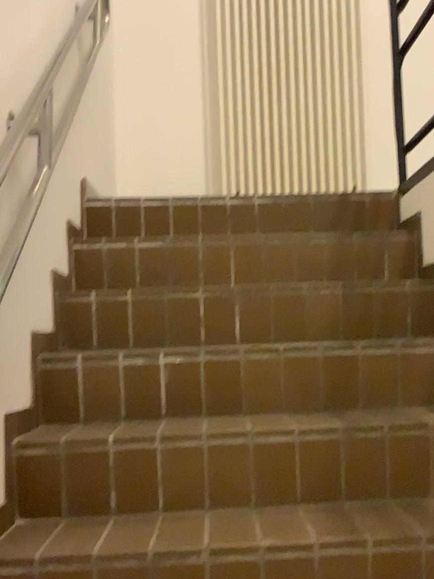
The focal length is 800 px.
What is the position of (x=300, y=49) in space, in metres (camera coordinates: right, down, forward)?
(0.44, -1.25, 4.15)

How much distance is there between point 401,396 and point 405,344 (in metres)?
0.17

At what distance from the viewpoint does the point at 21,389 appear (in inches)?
76.3

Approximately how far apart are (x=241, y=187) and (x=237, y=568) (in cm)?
282

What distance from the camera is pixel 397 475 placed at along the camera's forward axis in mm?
1819

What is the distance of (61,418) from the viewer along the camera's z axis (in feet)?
6.83

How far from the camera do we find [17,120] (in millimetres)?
1987

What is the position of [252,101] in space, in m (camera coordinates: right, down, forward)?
(0.19, -0.98, 4.16)

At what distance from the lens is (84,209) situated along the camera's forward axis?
311 cm

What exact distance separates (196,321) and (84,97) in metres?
1.83

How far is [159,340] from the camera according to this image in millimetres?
2271

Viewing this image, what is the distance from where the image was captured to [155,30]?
14.1 feet

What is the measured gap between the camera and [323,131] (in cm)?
409

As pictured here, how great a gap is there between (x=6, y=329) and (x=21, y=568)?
22.2 inches

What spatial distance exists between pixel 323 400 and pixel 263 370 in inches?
7.1

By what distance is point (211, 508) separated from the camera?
1.77m

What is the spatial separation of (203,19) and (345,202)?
1.67 meters

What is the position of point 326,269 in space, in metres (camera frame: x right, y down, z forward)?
(0.37, -0.07, 2.65)
